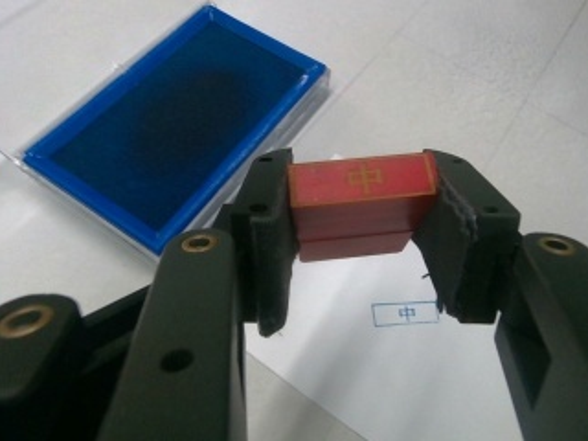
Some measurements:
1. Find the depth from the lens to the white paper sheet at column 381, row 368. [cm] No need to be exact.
16 cm
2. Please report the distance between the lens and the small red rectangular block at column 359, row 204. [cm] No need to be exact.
8 cm
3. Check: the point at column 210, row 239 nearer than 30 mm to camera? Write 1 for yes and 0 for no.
0
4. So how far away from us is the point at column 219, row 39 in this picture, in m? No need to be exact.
0.23 m
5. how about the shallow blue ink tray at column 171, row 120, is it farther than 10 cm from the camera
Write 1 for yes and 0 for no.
1
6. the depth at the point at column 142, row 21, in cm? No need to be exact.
25 cm
